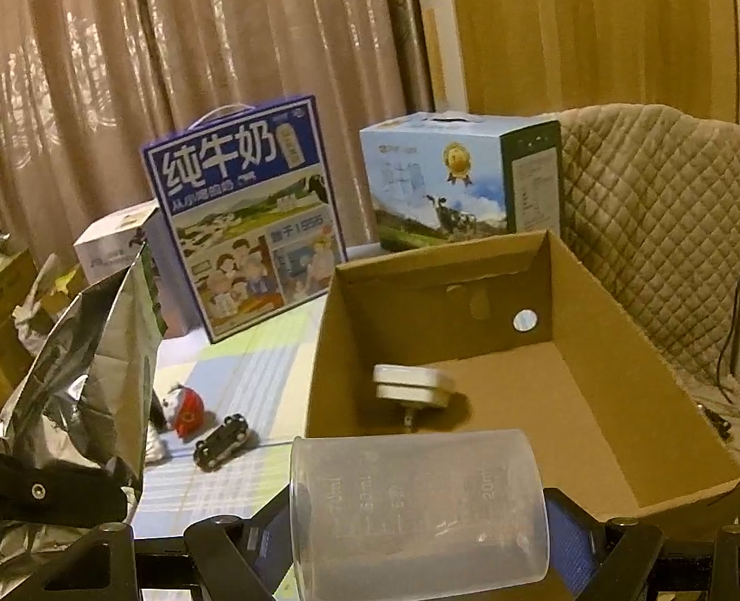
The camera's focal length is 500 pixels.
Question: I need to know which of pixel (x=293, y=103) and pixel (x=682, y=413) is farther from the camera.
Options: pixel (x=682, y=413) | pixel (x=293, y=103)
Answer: pixel (x=293, y=103)

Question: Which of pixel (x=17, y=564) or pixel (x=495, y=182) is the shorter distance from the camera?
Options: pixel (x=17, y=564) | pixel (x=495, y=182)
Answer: pixel (x=17, y=564)

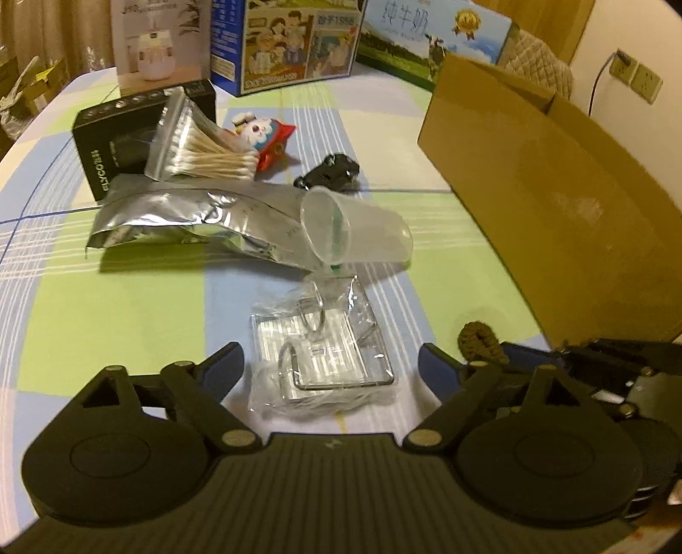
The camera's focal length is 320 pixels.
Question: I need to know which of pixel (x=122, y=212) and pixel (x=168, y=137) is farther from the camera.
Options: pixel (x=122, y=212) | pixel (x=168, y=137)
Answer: pixel (x=168, y=137)

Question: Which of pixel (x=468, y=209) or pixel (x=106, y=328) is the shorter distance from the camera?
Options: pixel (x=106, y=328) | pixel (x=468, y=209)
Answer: pixel (x=106, y=328)

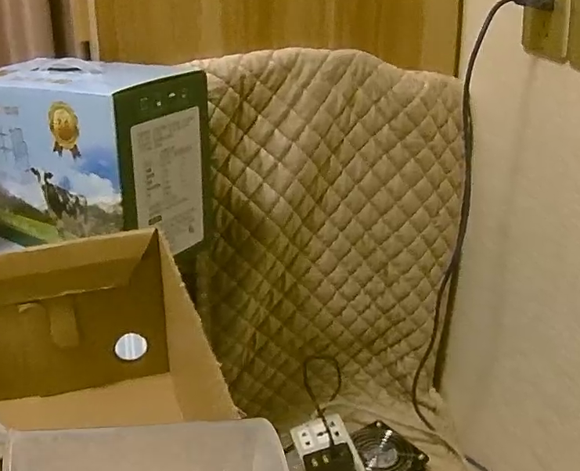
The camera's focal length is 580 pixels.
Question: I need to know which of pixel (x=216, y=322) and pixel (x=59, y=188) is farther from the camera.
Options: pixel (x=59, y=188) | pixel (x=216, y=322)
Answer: pixel (x=216, y=322)

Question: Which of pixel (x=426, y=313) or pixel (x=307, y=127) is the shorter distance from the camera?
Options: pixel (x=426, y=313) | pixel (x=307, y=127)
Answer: pixel (x=307, y=127)

